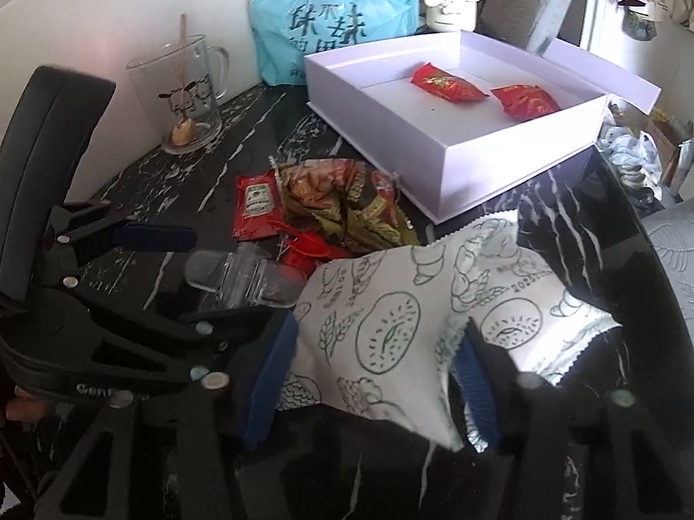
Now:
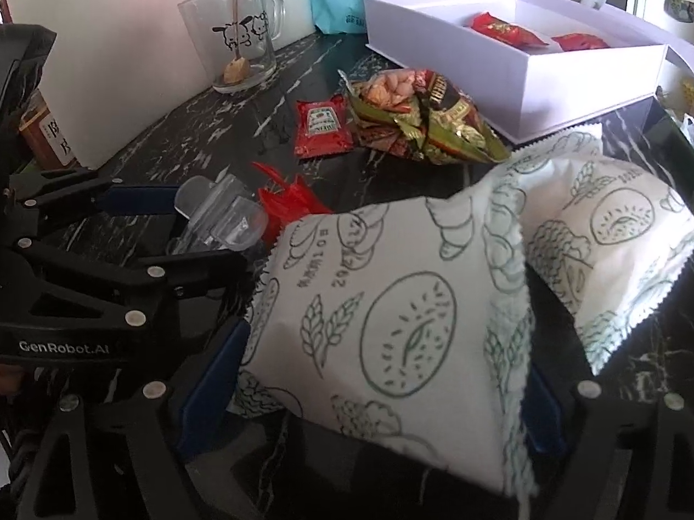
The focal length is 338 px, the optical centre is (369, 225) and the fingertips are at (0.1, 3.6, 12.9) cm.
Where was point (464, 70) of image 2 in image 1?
[389, 148]
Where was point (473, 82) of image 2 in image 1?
[398, 160]
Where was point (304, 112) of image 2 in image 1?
[243, 188]
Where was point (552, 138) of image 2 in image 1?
[467, 227]
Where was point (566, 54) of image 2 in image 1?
[492, 131]
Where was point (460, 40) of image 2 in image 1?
[386, 120]
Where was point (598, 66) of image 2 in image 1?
[527, 138]
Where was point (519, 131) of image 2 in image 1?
[439, 211]
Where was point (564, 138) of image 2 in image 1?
[478, 226]
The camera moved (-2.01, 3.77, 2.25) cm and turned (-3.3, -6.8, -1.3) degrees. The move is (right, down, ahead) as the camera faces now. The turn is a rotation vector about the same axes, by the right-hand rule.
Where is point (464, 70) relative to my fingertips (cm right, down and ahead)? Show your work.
Match in image 1: (389, 148)
Lens distortion: too large to triangulate
Depth by eye ≈ 20.6 cm
Right of the camera ≈ 6.4 cm
Down from the camera ≈ -10.6 cm
From the fingertips = (right, down, depth) - fingertips = (6.4, -10.6, 20.6) - (0.1, 3.6, 12.9) = (6.3, -14.2, 7.7) cm
Is that point where the fingertips would close? no
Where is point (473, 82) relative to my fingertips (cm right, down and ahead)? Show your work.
Match in image 1: (398, 160)
Lens distortion: too large to triangulate
Depth by eye ≈ 20.4 cm
Right of the camera ≈ 6.9 cm
Down from the camera ≈ -9.6 cm
From the fingertips = (right, down, depth) - fingertips = (6.9, -9.6, 20.4) - (0.1, 3.6, 12.9) = (6.8, -13.2, 7.5) cm
Is that point where the fingertips would close? no
